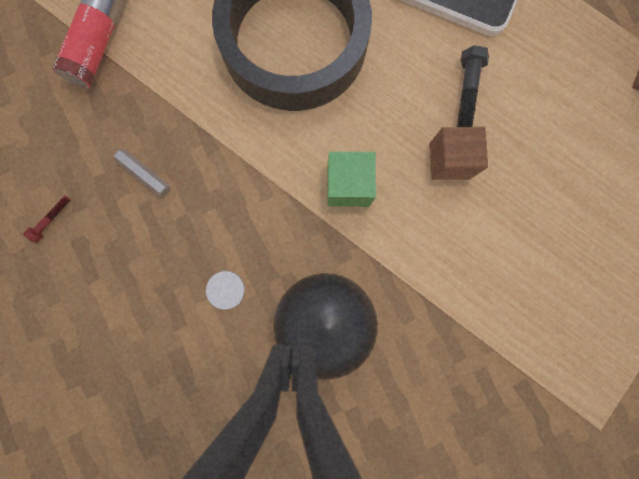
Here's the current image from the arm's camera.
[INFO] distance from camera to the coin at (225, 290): 238 millimetres
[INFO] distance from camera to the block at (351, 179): 220 millimetres
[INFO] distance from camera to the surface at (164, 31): 258 millimetres
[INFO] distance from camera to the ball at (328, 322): 183 millimetres
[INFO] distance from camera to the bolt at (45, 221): 237 millimetres
